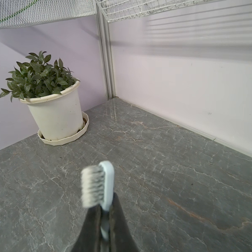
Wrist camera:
the pale blue toothbrush at [99, 185] range from camera:
0.079 m.
range the surface at [57, 44] to the surface at [198, 157]:
0.511 m.
the surface at [211, 87] distance from viewpoint:
0.353 m.
depth reading for the surface at [198, 157]:
0.334 m.
the surface at [57, 44] z-depth:
0.440 m.
nearer of the surface at [197, 34] and the surface at [101, 170]:
The surface at [101, 170].
